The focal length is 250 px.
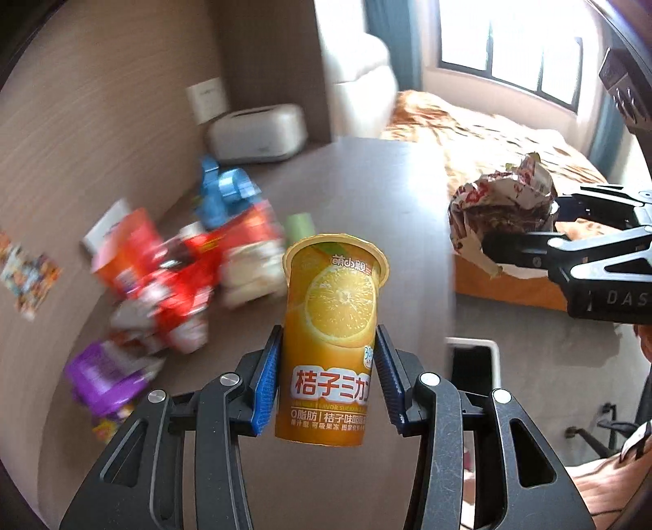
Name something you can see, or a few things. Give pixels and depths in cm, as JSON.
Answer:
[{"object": "orange cup", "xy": [332, 338], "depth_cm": 9.4}]

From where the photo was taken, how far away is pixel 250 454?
14.4 centimetres

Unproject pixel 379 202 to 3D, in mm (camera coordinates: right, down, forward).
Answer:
(70, -91, 312)

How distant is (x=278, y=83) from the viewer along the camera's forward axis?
0.383 m

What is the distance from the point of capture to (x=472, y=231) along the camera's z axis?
0.396 feet

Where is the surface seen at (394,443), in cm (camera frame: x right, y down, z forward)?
(4.8, 11.9, 14.2)

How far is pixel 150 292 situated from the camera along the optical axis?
0.162 m

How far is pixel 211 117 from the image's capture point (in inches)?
15.55

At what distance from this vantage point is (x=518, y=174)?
0.362ft

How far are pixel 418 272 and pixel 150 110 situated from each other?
17.88 inches

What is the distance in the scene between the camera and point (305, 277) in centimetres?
11.0

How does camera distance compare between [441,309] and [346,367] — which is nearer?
[346,367]

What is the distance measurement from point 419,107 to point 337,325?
1.768 m

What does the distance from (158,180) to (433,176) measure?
45.1 cm

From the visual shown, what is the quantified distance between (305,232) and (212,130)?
335mm

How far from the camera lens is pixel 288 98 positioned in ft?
1.333

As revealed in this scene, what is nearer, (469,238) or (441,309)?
(469,238)

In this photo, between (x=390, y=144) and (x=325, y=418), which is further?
(x=390, y=144)
